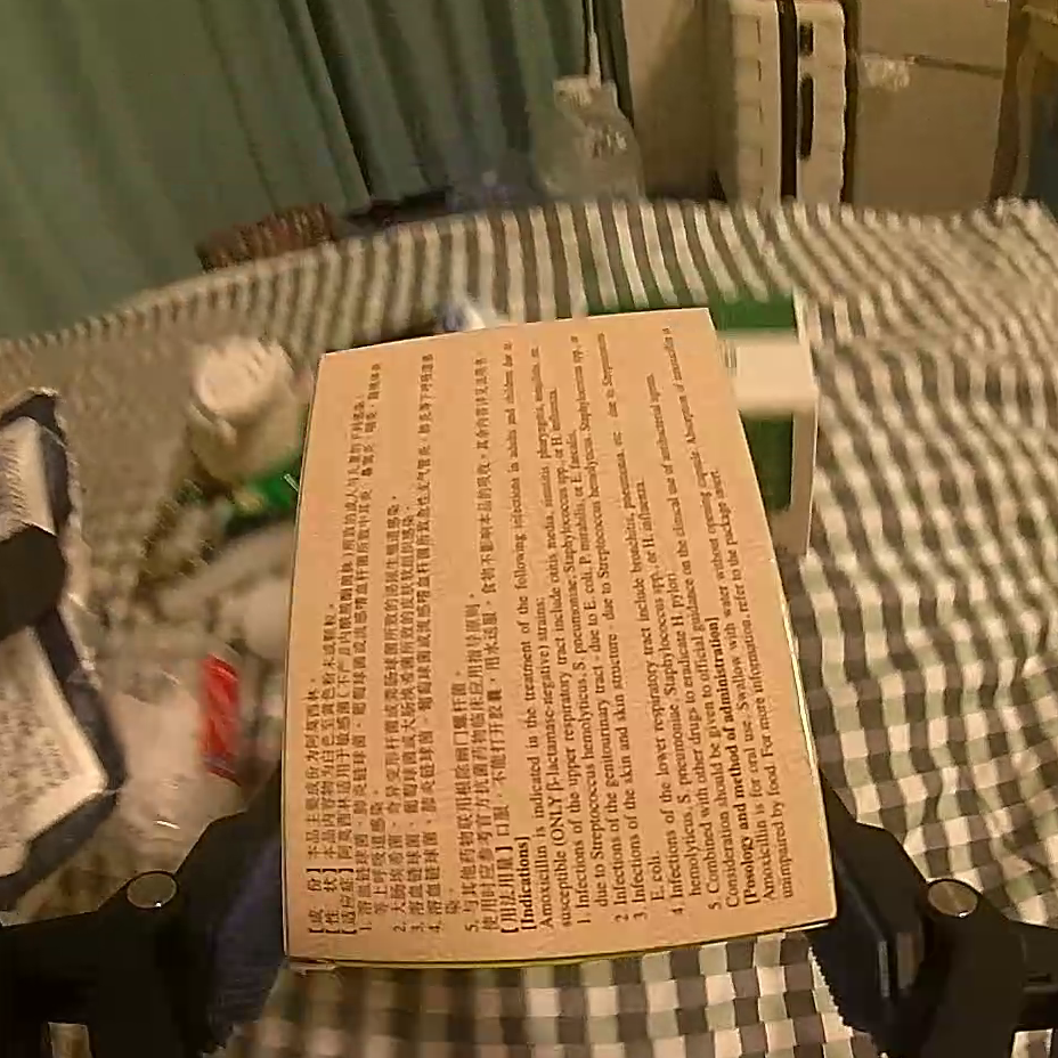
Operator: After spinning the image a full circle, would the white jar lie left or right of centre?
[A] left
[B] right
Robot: [A] left
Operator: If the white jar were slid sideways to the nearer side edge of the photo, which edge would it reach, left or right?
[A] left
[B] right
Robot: [A] left
